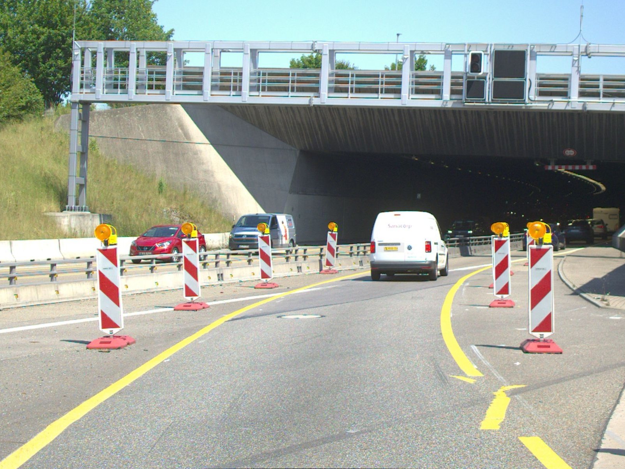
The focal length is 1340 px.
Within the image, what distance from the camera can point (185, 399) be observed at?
11.5 metres

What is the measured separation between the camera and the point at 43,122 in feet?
239

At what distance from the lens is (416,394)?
11.9 metres

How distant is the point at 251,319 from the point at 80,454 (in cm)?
1248

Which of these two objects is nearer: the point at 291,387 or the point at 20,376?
the point at 291,387

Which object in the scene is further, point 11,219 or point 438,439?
point 11,219

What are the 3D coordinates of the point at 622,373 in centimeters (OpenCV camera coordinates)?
(317, 142, 1372)

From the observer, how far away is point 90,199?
64891 millimetres

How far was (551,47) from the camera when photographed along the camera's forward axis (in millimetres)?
56438

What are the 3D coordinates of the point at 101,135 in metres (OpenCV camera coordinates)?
(-9.94, -4.62, 63.05)

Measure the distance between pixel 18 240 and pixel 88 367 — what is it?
37.3 metres

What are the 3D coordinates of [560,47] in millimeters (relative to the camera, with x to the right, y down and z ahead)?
(10428, -7830, 56331)

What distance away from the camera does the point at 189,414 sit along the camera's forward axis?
10545 mm

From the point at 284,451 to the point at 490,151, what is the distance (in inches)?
2843

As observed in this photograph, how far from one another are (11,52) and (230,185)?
50.1 feet

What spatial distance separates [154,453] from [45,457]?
2.34ft

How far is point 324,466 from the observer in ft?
27.6

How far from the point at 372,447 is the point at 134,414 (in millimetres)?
2545

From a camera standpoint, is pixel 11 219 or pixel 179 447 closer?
pixel 179 447

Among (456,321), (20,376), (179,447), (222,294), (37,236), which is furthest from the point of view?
(37,236)

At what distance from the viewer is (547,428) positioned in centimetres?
1005

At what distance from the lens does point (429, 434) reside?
31.6 feet

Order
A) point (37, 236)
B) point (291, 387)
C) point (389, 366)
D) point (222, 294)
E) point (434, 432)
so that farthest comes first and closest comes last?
point (37, 236)
point (222, 294)
point (389, 366)
point (291, 387)
point (434, 432)
